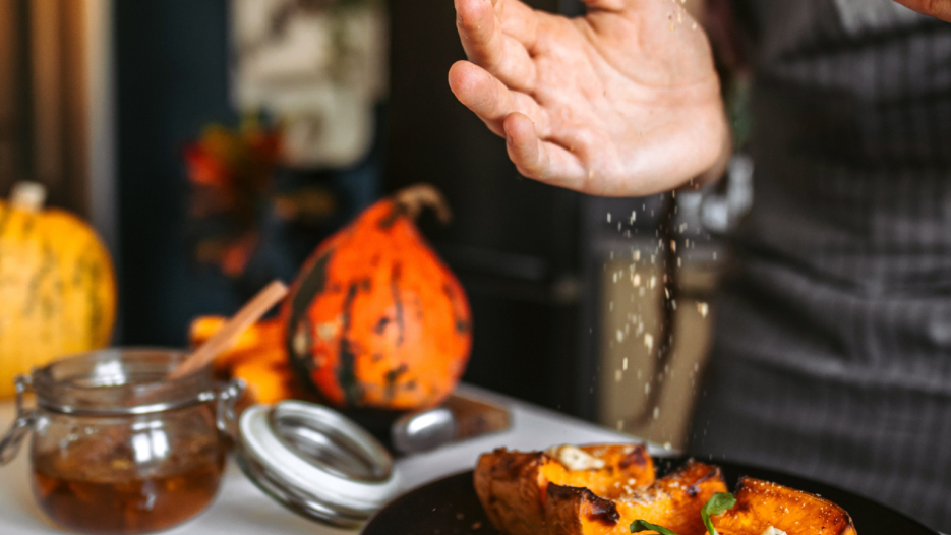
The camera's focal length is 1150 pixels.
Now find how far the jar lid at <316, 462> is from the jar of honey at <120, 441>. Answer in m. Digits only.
0.09
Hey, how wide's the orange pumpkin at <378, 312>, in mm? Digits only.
122
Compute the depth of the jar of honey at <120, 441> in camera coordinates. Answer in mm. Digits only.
527
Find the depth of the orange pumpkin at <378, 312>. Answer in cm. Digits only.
64
